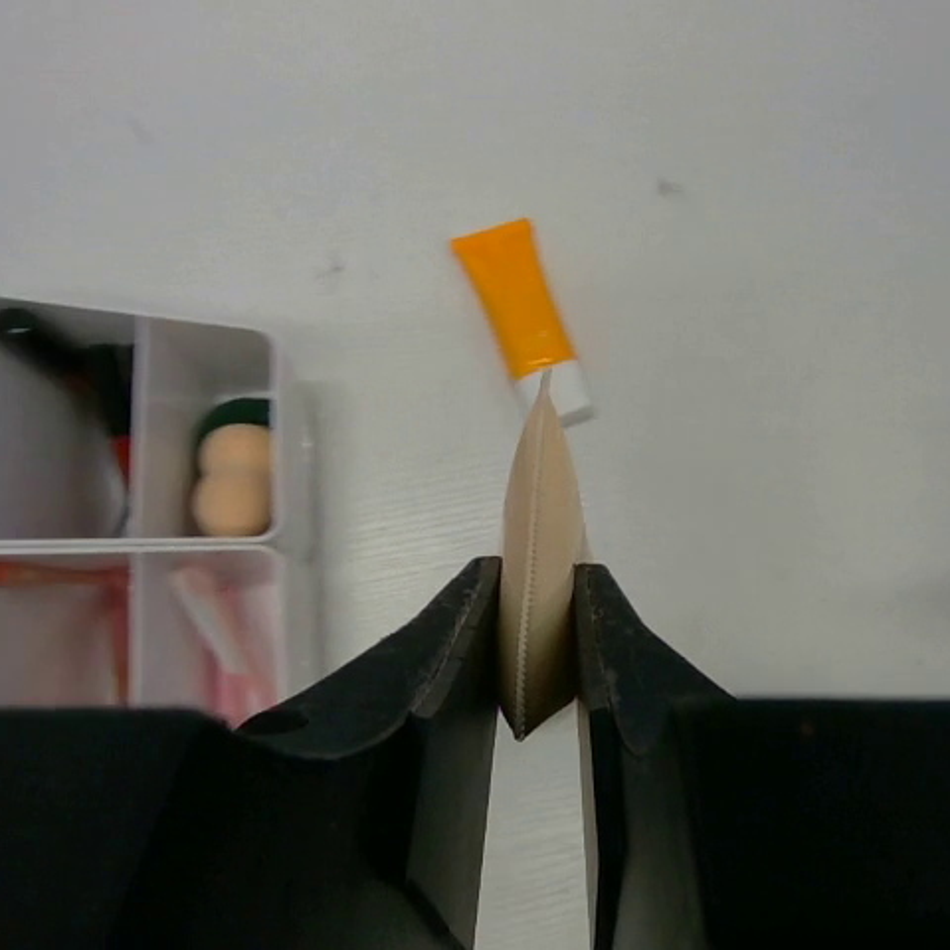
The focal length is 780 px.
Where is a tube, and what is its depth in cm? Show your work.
Pixel: (501, 258)
Opposite edges: (497, 336), (558, 315)
Apparent size = sqrt((558 - 497)**2 + (336 - 315)**2) = 65 px
Actual size ~ 3.4 cm
Distance from the camera = focal length * actual size / apparent size = 780 * 3.4 / 65 = 40.8 cm
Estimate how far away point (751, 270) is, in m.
0.437
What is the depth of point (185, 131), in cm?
42.3
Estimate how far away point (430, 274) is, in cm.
41.9
